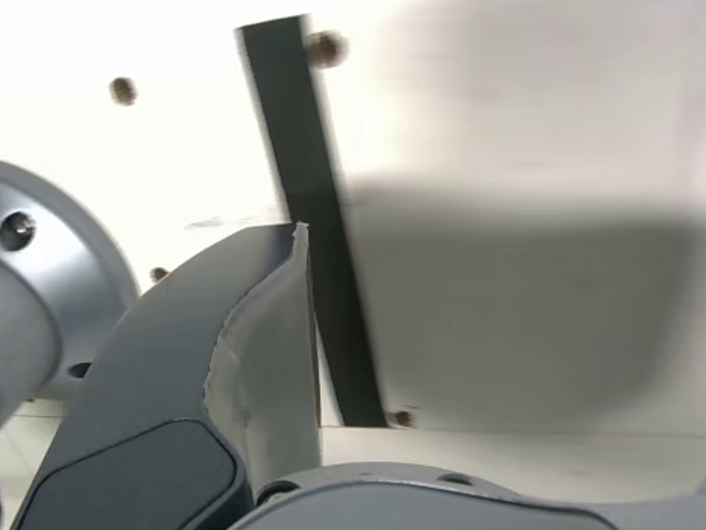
Query: Taking depth into account, what's the distance between the spot at pixel (x=524, y=476) and the spot at pixel (x=90, y=61), in mm? Just the number.
Result: 211
Query: Out of the spot at pixel (x=189, y=210) and the spot at pixel (x=507, y=526), which is closer in?
Result: spot at pixel (x=507, y=526)
Query: Estimate how far from the lens the spot at pixel (x=351, y=102) is. Use mm. Just the number.
Result: 167
Query: What's the z-distance of the spot at pixel (x=318, y=260) from the camera, in mm? Just the number.
Result: 196
